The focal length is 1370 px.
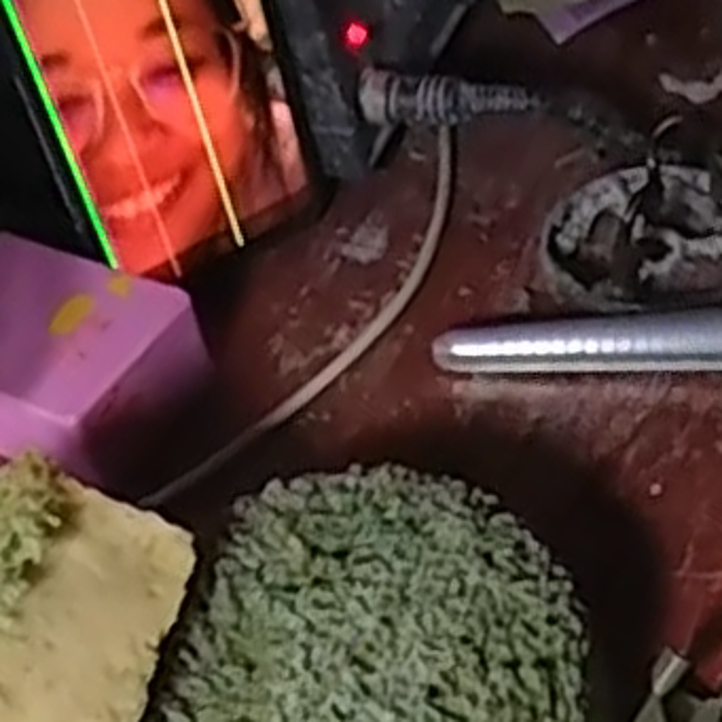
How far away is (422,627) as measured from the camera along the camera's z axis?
0.285 m

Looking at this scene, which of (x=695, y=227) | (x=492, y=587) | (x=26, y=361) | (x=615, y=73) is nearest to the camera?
(x=492, y=587)

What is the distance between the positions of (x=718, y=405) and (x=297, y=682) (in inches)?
6.01

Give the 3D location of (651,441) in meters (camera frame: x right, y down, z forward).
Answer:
(0.078, 0.022, 0.365)

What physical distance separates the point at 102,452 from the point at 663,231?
0.575ft

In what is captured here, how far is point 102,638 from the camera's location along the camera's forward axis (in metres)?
0.277

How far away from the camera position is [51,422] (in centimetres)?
36.3

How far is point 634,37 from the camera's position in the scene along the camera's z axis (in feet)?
1.604

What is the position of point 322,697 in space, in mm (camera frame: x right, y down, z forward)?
(-7, 68, 278)

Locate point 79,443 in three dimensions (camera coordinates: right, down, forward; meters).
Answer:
(-0.073, 0.021, 0.364)

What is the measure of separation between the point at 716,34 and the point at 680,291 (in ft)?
0.435

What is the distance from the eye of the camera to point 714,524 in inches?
13.53

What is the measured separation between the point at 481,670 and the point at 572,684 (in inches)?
0.74

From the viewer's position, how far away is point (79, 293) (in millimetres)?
392

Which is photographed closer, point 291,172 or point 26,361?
point 26,361

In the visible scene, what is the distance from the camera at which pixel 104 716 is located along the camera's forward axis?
26.9 centimetres

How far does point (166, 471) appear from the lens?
37.8cm

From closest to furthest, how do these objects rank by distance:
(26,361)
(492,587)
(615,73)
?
(492,587)
(26,361)
(615,73)

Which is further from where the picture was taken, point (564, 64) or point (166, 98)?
point (564, 64)

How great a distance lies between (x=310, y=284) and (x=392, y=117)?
0.195 feet

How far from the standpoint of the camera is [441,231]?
0.434 meters

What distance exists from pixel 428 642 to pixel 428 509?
0.114 ft

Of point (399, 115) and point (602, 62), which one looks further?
point (602, 62)
